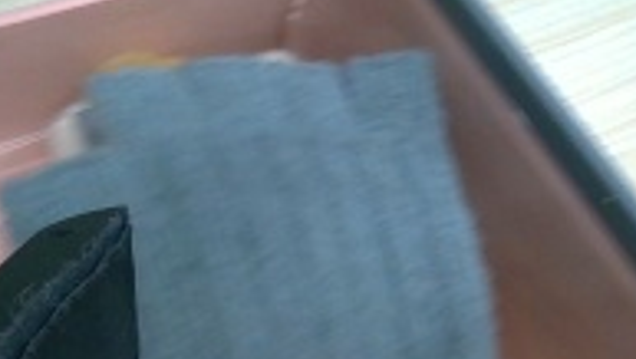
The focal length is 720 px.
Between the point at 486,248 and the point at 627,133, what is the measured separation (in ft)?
0.389

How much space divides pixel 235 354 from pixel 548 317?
0.277 ft

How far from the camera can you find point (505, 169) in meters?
0.187

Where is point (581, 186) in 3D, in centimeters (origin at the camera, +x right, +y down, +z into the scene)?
(6.2, 0.2, 16.5)

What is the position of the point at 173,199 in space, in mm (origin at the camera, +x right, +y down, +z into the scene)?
(-37, 5, 184)

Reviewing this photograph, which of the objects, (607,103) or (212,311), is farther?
(607,103)

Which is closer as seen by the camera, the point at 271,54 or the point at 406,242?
the point at 406,242

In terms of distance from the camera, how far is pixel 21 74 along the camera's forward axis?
0.217 m

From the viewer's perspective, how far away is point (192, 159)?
18.7 centimetres

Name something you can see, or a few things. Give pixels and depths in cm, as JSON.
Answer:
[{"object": "basket", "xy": [565, 189], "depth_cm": 17.0}]

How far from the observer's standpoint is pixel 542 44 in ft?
1.005

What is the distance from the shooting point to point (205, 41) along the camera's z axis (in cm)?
23.8

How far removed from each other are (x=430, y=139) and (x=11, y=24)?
0.394 feet

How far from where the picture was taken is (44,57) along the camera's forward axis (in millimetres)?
217

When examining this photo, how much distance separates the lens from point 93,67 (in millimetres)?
227

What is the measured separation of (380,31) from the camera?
21.9 centimetres

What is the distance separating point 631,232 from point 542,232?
1.09 inches

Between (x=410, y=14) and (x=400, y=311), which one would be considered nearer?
(x=400, y=311)
